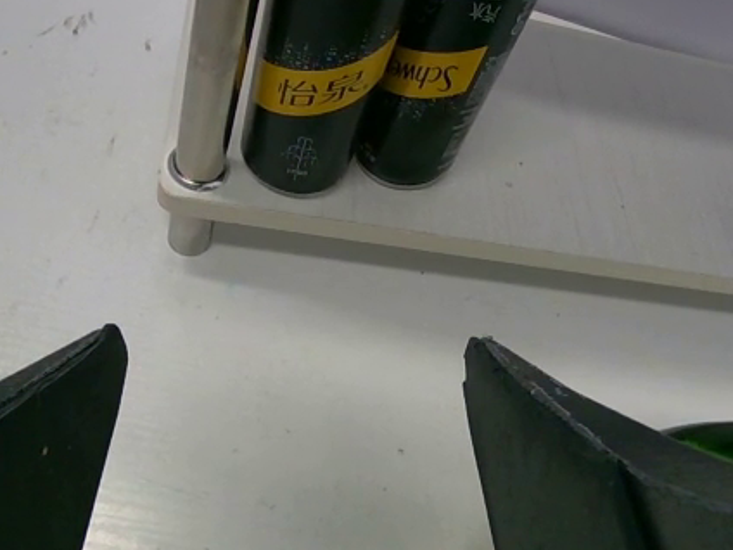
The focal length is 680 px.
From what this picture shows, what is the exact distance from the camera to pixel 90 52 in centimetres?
43.0

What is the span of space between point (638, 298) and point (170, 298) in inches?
12.07

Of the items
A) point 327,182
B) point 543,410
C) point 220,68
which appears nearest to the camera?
point 543,410

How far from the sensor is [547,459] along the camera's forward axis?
9.9 centimetres

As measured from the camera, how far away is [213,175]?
1.063ft

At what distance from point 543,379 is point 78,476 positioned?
0.278ft

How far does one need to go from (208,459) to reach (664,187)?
1.034ft

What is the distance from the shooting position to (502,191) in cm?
38.6

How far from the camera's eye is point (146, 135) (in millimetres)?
411

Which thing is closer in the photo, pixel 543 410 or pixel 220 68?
pixel 543 410

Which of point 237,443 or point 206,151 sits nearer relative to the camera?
point 206,151

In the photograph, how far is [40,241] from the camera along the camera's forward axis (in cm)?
35.6

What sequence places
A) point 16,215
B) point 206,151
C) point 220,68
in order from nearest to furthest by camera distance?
point 220,68
point 206,151
point 16,215

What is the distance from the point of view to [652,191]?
42.5cm

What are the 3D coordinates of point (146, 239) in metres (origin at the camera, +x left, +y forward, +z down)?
(0.125, 0.376, -0.020)

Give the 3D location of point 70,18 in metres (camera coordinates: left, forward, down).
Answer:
(0.199, 0.438, -0.173)

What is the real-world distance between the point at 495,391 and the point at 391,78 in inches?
8.38

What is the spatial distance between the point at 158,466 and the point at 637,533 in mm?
286

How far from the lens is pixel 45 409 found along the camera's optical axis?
0.345 ft

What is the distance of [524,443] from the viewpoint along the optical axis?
0.361 feet

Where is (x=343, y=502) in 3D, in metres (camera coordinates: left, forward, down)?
(0.012, 0.339, 0.114)

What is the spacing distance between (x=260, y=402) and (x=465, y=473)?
116 millimetres

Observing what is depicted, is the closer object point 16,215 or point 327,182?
point 327,182
